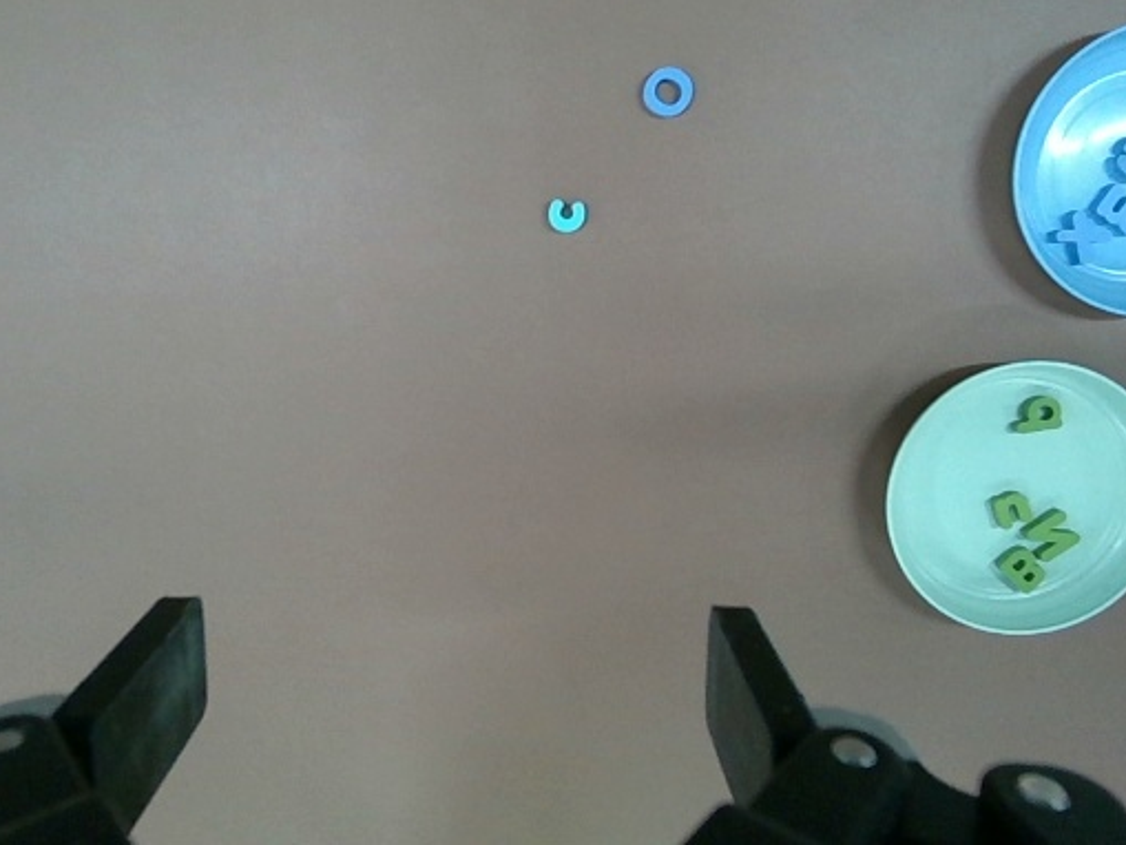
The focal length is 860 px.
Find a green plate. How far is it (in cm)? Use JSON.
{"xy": [1031, 478], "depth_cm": 61.1}
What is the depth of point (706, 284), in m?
0.606
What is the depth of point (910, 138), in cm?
59.1
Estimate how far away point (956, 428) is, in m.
0.607
